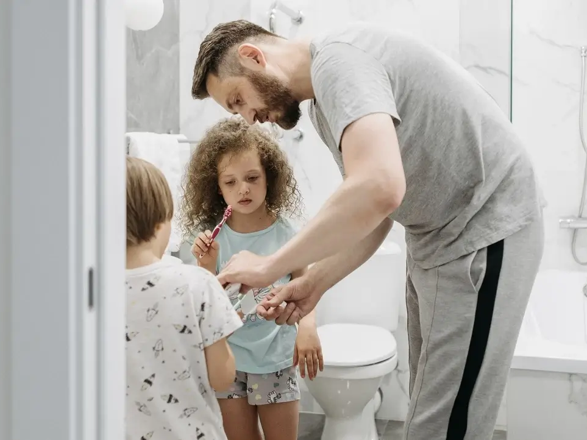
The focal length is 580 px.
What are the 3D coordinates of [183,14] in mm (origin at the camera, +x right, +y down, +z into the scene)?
(-284, -532, 1498)

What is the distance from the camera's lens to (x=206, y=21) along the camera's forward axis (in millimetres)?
1541

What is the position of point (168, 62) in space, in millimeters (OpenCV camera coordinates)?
(-298, -376, 1381)

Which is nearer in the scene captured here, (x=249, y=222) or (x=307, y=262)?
(x=307, y=262)

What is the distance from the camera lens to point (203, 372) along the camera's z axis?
0.92 metres

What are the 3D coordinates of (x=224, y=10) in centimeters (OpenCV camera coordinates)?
(-20, -59, 164)

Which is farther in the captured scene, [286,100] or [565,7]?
[565,7]

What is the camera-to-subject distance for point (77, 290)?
612 mm

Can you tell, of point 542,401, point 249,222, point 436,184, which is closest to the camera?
point 436,184

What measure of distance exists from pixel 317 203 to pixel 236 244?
0.88m

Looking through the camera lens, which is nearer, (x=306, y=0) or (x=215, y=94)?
(x=215, y=94)

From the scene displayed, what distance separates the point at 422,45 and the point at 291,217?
597mm

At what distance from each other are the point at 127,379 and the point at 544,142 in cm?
197

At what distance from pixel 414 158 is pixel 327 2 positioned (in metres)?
1.29

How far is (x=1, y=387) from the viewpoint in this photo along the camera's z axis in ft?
2.06

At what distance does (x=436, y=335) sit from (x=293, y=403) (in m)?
0.53

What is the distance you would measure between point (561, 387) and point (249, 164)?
1.11 m

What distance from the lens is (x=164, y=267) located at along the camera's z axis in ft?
2.96

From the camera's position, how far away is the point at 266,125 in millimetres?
1504

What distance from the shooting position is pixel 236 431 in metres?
1.35

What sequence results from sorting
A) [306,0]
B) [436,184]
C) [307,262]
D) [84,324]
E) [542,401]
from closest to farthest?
[84,324] → [307,262] → [436,184] → [542,401] → [306,0]

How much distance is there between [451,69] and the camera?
3.34ft

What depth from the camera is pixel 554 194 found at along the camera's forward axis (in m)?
2.30
